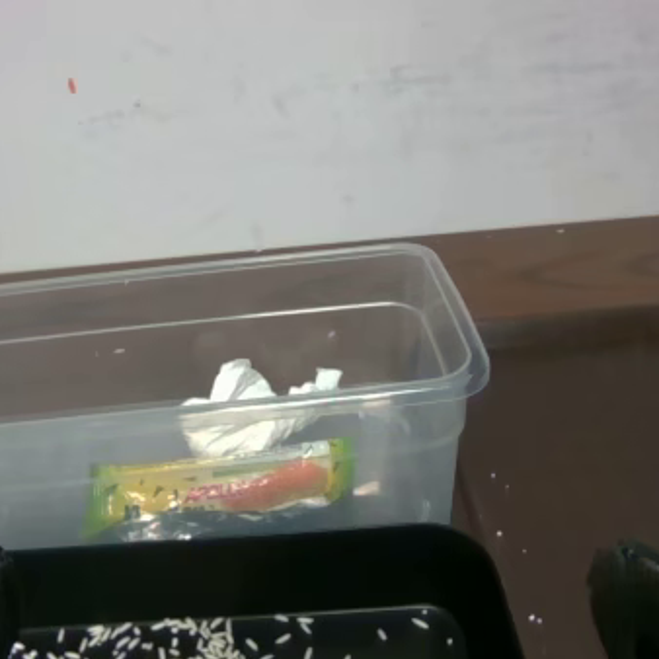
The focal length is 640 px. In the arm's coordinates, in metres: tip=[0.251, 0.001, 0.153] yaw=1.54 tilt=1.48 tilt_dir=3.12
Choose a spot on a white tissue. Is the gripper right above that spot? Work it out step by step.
White tissue: at (229, 439)
Spot straight below the gripper: below the picture
Gap right in the picture ≈ -0.033 m
Gap up in the picture ≈ 0.125 m
Picture right, in the arm's axes = (cos(yaw), sin(yaw)) = (cos(1.54), sin(1.54)) = (0.031, 1.000)
Picture up, in the arm's axes = (-sin(yaw), cos(yaw)) = (-1.000, 0.031)
Move = gap right * picture right + gap up * picture up = -0.033 * (0.031, 1.000) + 0.125 * (-1.000, 0.031) = (-0.126, -0.029) m
Goal = tip + move = (0.251, 0.001) + (-0.126, -0.029) = (0.125, -0.028) m
Distance to move = sqrt((-0.126)^2 + (-0.029)^2) = 0.129 m
Lined up (within 0.02 m)? 0.129 >= 0.02, so no
